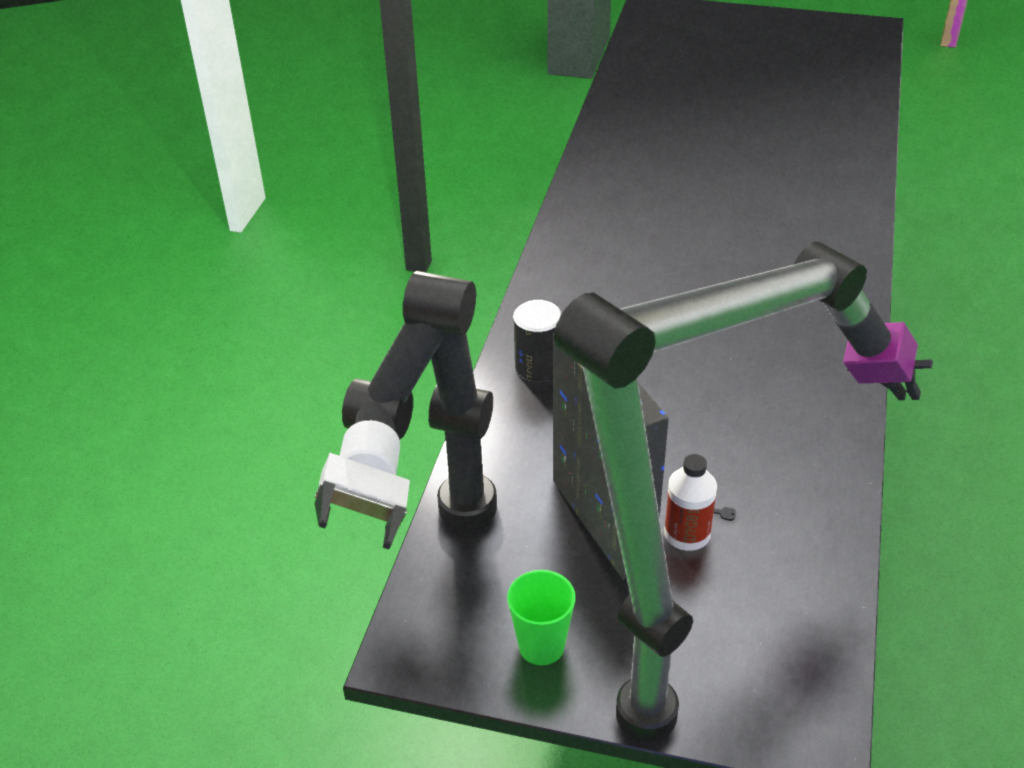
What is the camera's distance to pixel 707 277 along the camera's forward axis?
83.24 inches

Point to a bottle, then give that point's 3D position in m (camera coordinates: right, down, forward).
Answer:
(690, 505), at (0.233, 0.159, 1.610)

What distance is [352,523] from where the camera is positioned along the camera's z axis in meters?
2.561

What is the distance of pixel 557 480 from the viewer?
1.752 m

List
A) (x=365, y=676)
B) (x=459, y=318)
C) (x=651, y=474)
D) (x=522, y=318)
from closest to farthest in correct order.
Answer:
1. (x=651, y=474)
2. (x=459, y=318)
3. (x=365, y=676)
4. (x=522, y=318)

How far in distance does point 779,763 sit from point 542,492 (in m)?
0.507

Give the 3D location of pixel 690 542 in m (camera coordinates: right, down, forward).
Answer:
(0.240, 0.213, 1.659)

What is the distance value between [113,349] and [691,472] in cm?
184.9

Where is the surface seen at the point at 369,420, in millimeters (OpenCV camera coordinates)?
(-166, 43, 1442)

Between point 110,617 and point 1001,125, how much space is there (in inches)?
111.84

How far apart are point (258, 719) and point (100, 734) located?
28.0cm

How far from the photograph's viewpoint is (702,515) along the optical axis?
1.626m

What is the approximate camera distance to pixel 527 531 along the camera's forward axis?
5.583 feet

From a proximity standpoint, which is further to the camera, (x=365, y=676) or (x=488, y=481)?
(x=488, y=481)

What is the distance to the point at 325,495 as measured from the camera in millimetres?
1317

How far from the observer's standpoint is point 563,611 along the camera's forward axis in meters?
1.537

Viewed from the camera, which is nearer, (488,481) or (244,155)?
(488,481)

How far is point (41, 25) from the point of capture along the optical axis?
427.7 centimetres
